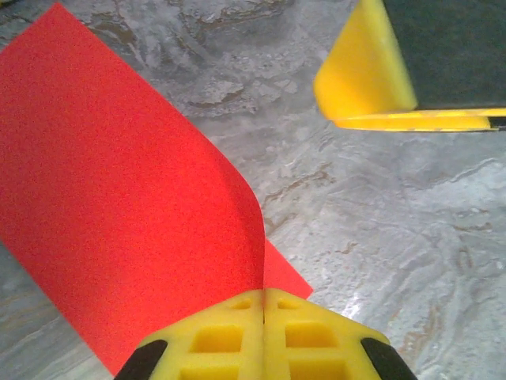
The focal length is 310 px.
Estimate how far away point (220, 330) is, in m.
0.07
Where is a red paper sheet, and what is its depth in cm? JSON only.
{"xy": [132, 222], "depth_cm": 15.9}
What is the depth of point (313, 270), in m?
0.18
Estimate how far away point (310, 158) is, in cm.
20.7
